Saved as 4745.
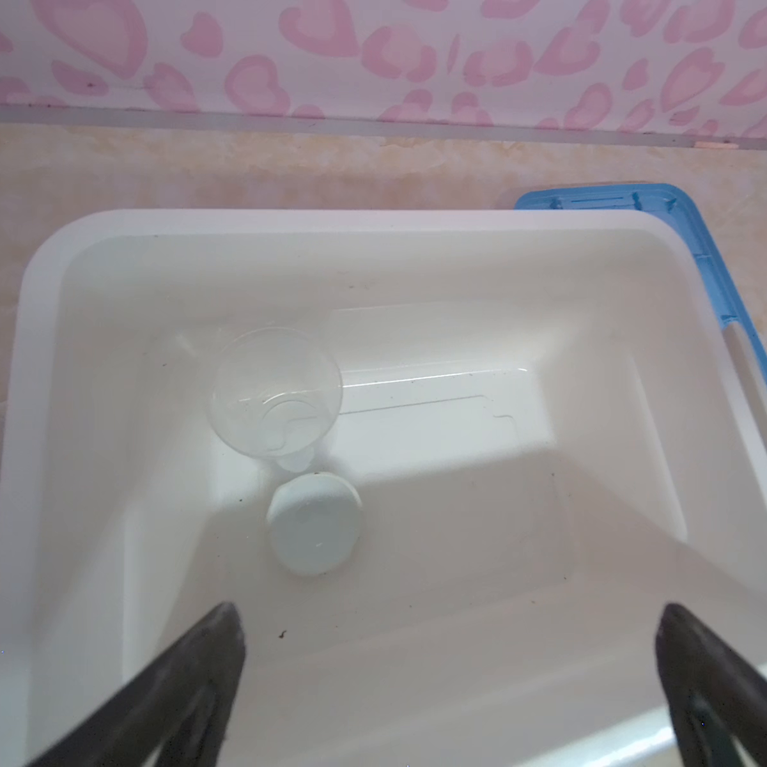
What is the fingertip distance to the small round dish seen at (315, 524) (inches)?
Approximately 9.3 inches.

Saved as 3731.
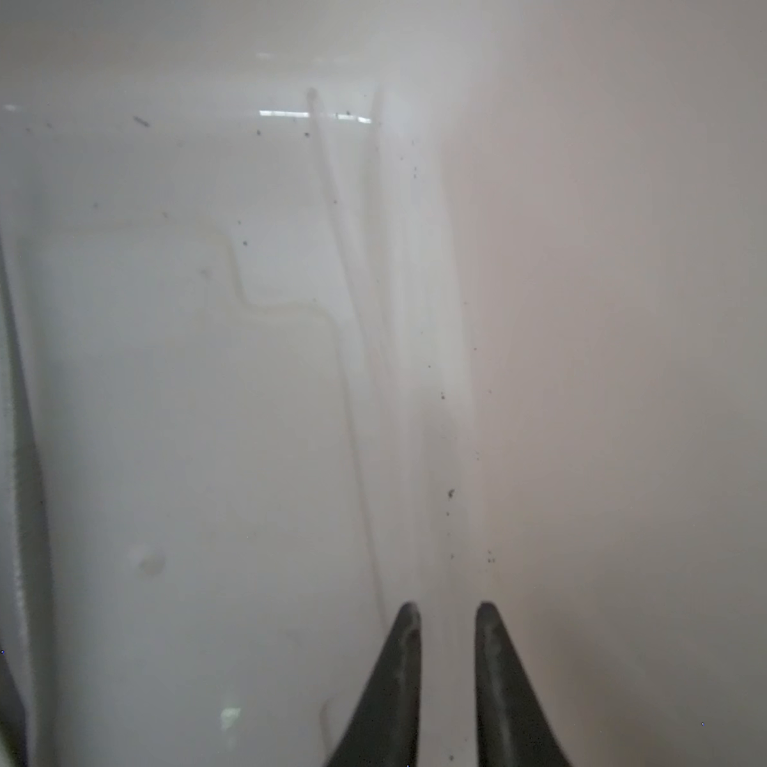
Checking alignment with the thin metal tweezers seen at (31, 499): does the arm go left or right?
Left.

